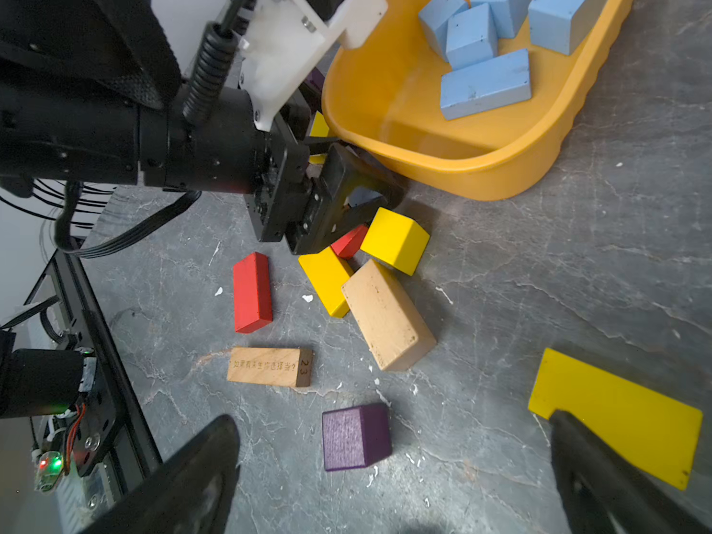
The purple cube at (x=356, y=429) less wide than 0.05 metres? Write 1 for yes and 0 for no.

1

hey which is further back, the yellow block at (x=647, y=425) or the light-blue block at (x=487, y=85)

light-blue block

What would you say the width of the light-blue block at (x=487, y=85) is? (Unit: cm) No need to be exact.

3

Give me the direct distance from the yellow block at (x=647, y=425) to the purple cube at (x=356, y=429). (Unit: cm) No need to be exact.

14

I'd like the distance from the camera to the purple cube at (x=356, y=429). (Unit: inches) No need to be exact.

7

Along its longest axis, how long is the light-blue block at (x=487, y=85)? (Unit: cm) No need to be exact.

6

